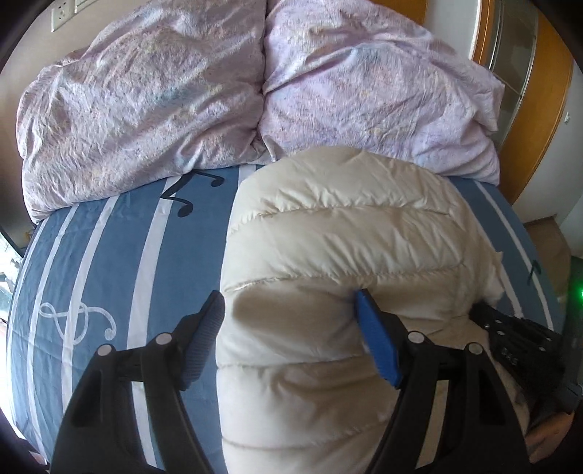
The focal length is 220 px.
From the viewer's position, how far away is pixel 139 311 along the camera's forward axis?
0.666 ft

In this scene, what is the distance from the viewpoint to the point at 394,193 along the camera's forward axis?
5.40 inches

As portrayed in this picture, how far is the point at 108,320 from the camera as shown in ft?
0.622

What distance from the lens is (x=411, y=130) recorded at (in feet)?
0.998

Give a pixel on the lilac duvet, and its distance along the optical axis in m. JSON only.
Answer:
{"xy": [146, 102], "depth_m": 0.240}

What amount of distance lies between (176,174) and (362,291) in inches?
13.95

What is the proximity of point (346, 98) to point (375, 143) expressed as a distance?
89mm

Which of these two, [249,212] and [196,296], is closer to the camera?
[249,212]

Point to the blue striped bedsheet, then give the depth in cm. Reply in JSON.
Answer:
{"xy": [120, 255], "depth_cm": 24.4}

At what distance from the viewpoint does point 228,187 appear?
1.066 ft

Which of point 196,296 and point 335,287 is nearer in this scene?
point 335,287

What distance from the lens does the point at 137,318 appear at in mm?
198

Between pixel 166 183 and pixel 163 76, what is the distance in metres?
0.182

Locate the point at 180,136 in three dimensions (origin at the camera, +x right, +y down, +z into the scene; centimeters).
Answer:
(-16.8, -15.6, 28.5)

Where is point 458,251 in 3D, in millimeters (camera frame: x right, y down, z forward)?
(121, 9, 129)

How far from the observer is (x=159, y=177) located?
0.329m

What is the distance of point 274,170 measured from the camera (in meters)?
0.155

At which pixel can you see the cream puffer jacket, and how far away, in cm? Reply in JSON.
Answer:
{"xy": [346, 255], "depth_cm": 11.8}

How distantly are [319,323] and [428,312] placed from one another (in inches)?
3.07

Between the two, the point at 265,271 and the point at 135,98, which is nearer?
the point at 265,271
